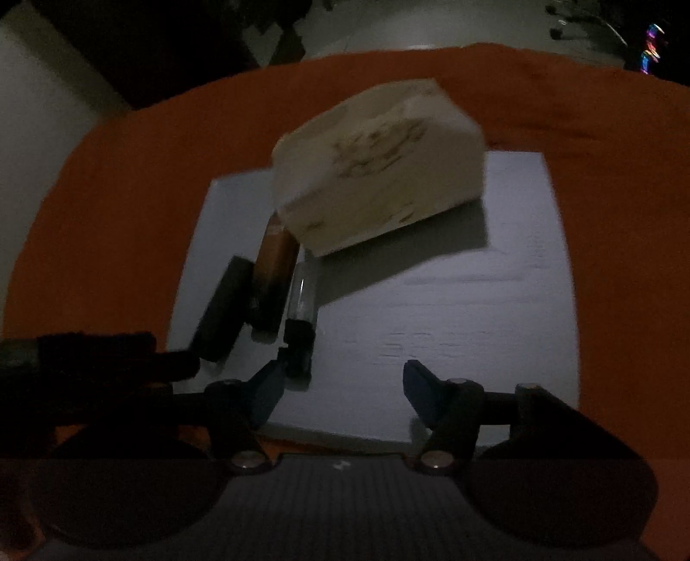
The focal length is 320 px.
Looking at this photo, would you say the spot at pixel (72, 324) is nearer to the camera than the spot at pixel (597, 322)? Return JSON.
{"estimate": false}

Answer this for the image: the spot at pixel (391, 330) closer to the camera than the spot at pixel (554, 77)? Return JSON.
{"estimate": true}

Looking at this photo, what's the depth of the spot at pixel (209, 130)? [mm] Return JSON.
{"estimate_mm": 428}

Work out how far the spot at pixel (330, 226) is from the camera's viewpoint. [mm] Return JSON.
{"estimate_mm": 214}

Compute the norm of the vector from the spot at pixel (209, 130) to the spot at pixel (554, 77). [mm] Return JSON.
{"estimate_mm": 493}

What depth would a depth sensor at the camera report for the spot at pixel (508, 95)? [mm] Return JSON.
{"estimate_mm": 286}

